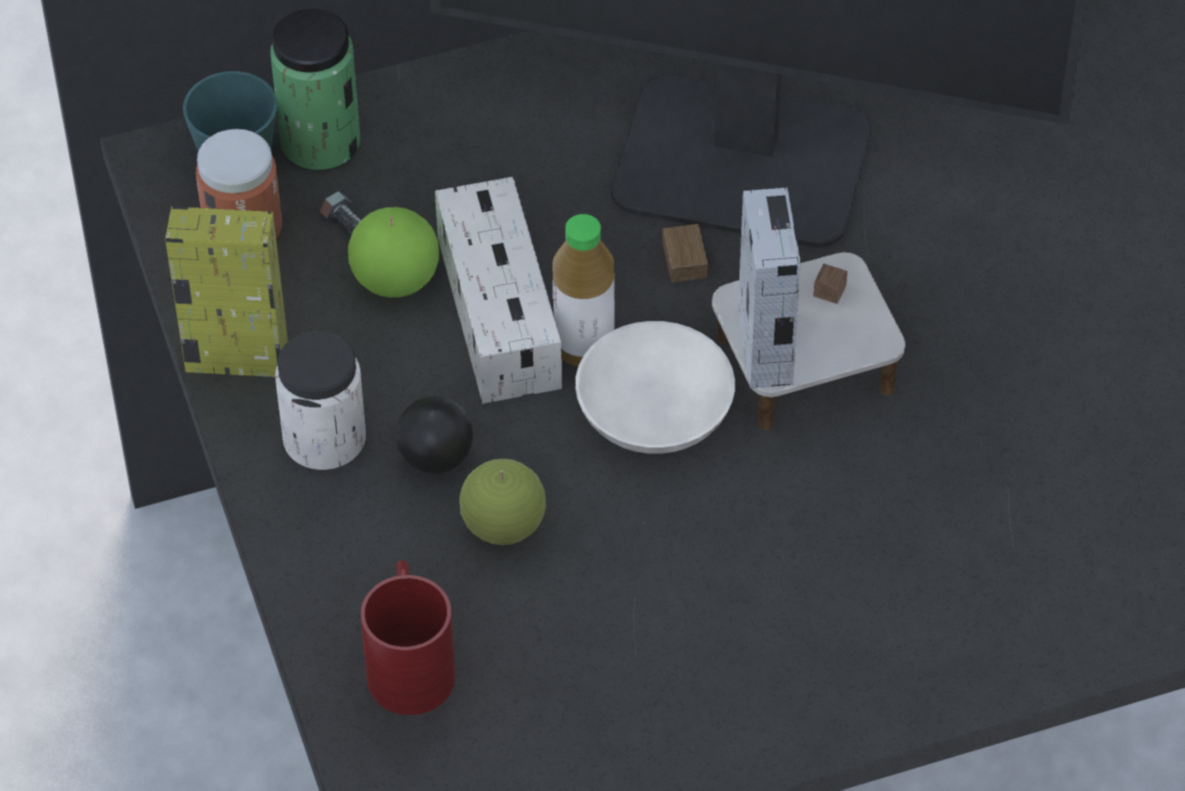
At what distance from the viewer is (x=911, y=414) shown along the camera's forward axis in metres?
3.173

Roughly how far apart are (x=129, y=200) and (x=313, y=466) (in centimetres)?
36.2

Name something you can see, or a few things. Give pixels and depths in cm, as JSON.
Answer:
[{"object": "bottle", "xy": [582, 288], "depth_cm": 311.9}, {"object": "block", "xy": [684, 253], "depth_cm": 325.8}]

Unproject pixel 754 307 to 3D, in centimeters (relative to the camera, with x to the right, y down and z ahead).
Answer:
(13.5, -7.4, 302.6)

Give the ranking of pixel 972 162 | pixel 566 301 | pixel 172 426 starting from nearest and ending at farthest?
pixel 566 301, pixel 972 162, pixel 172 426

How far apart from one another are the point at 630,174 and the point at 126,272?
2.374ft

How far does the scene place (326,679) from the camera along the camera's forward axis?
3.008 m

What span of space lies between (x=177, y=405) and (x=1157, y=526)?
52.18 inches

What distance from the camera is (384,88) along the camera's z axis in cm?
341.0

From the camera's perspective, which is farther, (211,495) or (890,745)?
(211,495)

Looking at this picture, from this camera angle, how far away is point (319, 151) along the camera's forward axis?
130.75 inches

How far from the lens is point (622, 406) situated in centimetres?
317.5

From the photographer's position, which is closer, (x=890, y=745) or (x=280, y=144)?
(x=890, y=745)

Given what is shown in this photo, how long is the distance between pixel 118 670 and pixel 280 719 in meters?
0.193

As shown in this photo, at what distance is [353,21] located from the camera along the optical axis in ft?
11.934

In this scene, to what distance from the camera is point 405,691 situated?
2957mm

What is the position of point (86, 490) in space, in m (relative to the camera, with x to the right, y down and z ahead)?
(-0.583, 0.109, 4.157)

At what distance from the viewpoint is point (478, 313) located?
3.157 m
